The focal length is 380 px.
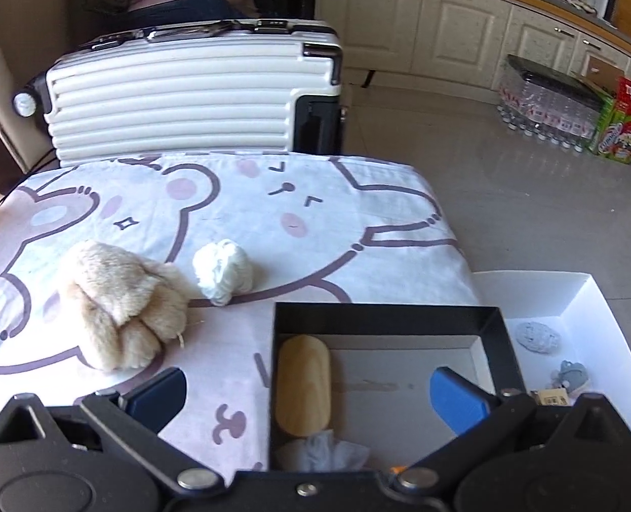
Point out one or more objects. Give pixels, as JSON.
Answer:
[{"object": "black box", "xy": [496, 332]}]

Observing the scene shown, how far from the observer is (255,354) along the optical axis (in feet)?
1.052

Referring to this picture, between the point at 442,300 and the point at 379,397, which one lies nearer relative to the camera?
the point at 379,397

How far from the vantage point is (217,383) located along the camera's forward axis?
0.295 m

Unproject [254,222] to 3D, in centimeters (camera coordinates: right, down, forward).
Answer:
(-7.4, -4.1, 44.9)

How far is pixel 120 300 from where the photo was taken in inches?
10.36

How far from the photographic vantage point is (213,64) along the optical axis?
471 millimetres

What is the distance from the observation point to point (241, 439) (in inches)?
10.22

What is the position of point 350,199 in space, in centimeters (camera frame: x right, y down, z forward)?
(4.7, -7.7, 49.9)

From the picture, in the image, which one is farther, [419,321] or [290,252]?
[290,252]

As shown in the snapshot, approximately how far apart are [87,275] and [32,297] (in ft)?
0.459

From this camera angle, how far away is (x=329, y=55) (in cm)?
44.9

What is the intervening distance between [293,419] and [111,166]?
0.473 m

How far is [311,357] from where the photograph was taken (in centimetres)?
29.3

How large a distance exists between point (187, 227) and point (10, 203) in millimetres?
311

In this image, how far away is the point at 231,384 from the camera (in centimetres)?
29.6

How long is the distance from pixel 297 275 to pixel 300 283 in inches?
0.44
